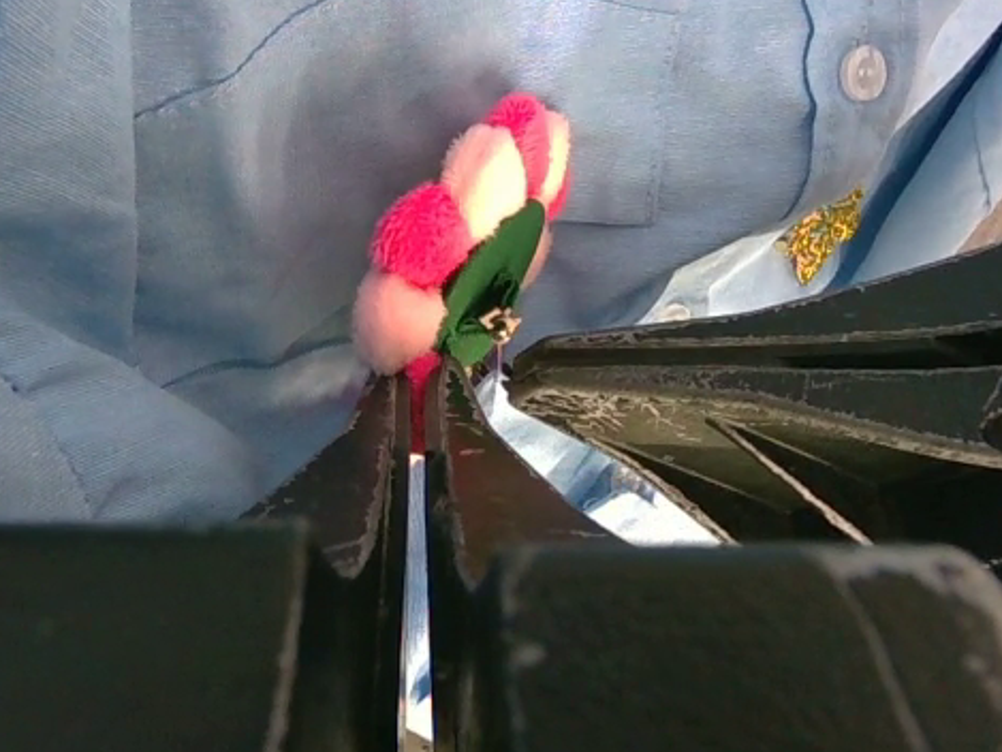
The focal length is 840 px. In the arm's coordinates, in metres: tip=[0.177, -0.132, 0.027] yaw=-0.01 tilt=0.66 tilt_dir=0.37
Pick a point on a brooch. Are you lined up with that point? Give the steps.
Brooch: pixel (466, 240)
Going straight down, the gripper lands at: (353, 315)
Gap right in the picture ≈ 0.013 m
Gap up in the picture ≈ 0.023 m
Picture right, in the arm's axes = (cos(yaw), sin(yaw)) = (cos(-0.01), sin(-0.01)) = (1.000, -0.010)
Picture up, in the arm's axes = (-sin(yaw), cos(yaw)) = (0.010, 1.000)
Move = gap right × picture right + gap up × picture up = 0.013 × (1.000, -0.010) + 0.023 × (0.010, 1.000) = (0.013, 0.023) m
New position = tip + move = (0.177, -0.132) + (0.013, 0.023) = (0.190, -0.109) m
Distance to move = √(0.013² + 0.023²) = 0.026 m
Lined up (within 0.02 m)? 0.026 ≥ 0.02, so no
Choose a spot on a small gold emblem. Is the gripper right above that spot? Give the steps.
Small gold emblem: pixel (821, 233)
Going straight down, the gripper lands at: (353, 315)
Gap right in the picture ≈ 0.166 m
Gap up in the picture ≈ -0.044 m (measured parallel to the ground, though from here the point appears above the landing spot)
Picture right, in the arm's axes = (cos(yaw), sin(yaw)) = (cos(-0.01), sin(-0.01)) = (1.000, -0.010)
Picture up, in the arm's axes = (-sin(yaw), cos(yaw)) = (0.010, 1.000)
Move = gap right × picture right + gap up × picture up = 0.166 × (1.000, -0.010) + (-0.044) × (0.010, 1.000) = (0.166, -0.046) m
New position = tip + move = (0.177, -0.132) + (0.166, -0.046) = (0.343, -0.178) m
Distance to move = √(0.166² + (-0.046)²) = 0.172 m
Lined up (within 0.02 m)? 0.172 ≥ 0.02, so no
